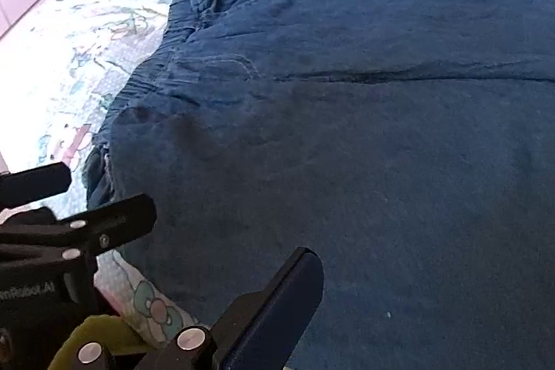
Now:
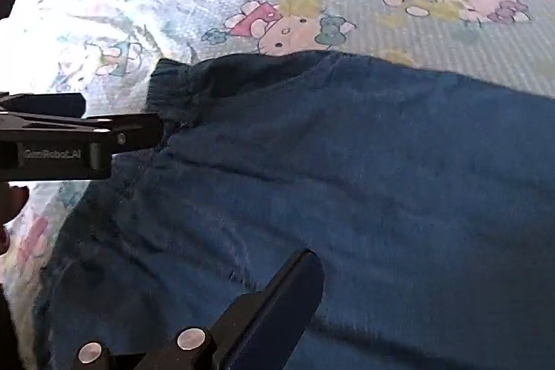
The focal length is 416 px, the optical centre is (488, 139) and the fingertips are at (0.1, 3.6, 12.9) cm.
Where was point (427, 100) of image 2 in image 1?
out of view
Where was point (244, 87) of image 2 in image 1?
[235, 2]
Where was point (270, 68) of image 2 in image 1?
out of view
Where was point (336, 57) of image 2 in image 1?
out of view
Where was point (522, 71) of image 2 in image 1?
out of view
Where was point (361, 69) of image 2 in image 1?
out of view
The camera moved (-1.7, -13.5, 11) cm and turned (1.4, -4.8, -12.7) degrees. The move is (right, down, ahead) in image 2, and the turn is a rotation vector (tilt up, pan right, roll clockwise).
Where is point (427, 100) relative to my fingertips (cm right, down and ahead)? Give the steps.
Same point in image 1: out of view, so can't triangulate
Depth ≈ 24.8 cm
Right of the camera = (x - centre x) * depth / focal length = (427 - 488) * 24.8 / 416 = -3.6 cm
Down from the camera = (y - centre y) * depth / focal length = (100 - 139) * 24.8 / 416 = -2.3 cm
Offset = (right, down, depth) - fingertips = (-3.6, -2.3, 24.8) - (0.1, 3.6, 12.9) = (-3.7, -5.9, 11.9) cm
Is that point where the fingertips would close? no
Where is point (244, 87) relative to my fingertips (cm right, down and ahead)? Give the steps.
Same point in image 1: (235, 2)
Lens distortion: too large to triangulate
Depth ≈ 23.5 cm
Right of the camera ≈ -15.8 cm
Down from the camera ≈ -3.4 cm
Offset = (right, down, depth) - fingertips = (-15.8, -3.4, 23.5) - (0.1, 3.6, 12.9) = (-15.9, -7.0, 10.6) cm
Is that point where the fingertips would close? no
